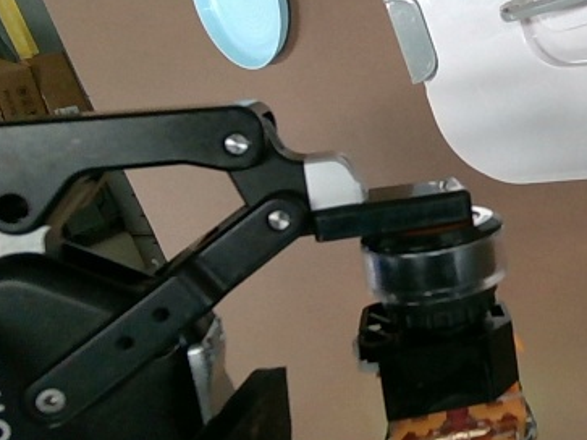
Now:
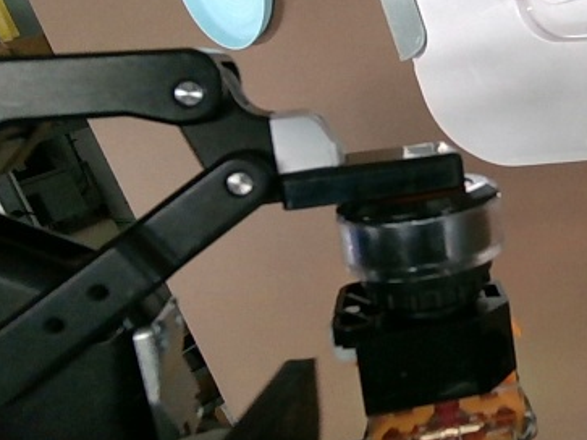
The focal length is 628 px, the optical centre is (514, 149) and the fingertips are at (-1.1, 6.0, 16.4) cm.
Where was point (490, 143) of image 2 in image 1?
[499, 161]
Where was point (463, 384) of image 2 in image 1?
[471, 393]
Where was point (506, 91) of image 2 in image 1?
[514, 112]
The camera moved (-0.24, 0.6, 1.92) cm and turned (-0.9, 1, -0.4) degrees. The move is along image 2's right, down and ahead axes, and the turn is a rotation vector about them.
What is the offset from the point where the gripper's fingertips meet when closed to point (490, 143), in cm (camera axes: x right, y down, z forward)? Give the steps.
In image 1: (499, 161)
Lens distortion: small
Without the rotation = (499, 161) rotated by (0.9, -1, 0.4) degrees = (488, 151)
Disparity in y = 151 - 143 = 8 px, too small to triangulate
Estimated depth ≈ 42.4 cm
Right of the camera = (x - centre x) · depth / focal length = (490 - 514) · 42.4 / 628 = -1.6 cm
Down from the camera = (y - centre y) · depth / focal length = (143 - 149) · 42.4 / 628 = -0.4 cm
From the fingertips = (right, down, depth) - fingertips = (-1.6, -0.4, 42.4) - (-1.1, 6.0, 16.4) = (-0.5, -6.4, 26.0) cm
Would the fingertips close on that exact spot? no
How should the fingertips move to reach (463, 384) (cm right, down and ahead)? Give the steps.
In image 1: (471, 393)
Lens distortion: small
Without the rotation = (471, 393) rotated by (0.9, -1, 0.4) degrees = (459, 382)
Disparity in x = 459 - 463 = -4 px, too small to triangulate
Estimated depth ≈ 12.6 cm
Right of the camera = (x - centre x) · depth / focal length = (463 - 514) · 12.6 / 628 = -1.0 cm
Down from the camera = (y - centre y) · depth / focal length = (384 - 149) · 12.6 / 628 = 4.7 cm
From the fingertips = (right, down, depth) - fingertips = (-1.0, 4.7, 12.6) - (-1.1, 6.0, 16.4) = (0.1, -1.3, -3.8) cm
Would the fingertips close on that exact spot? maybe
